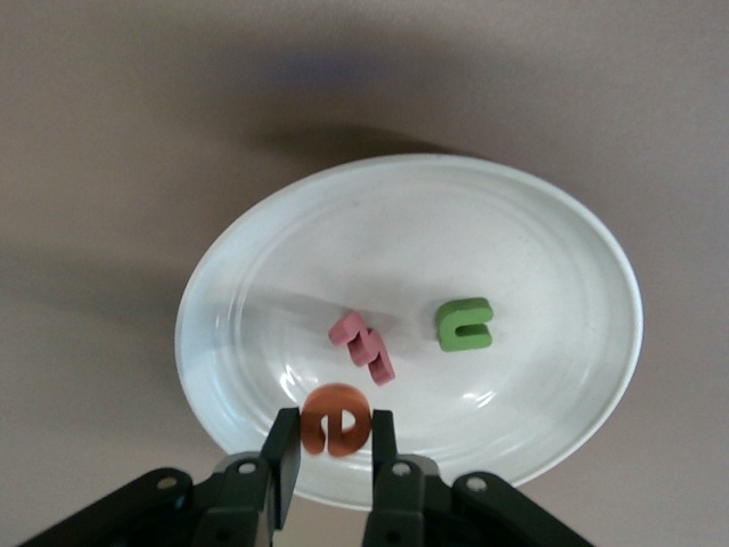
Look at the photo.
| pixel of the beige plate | <548, 229> |
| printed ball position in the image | Can't see any printed ball. |
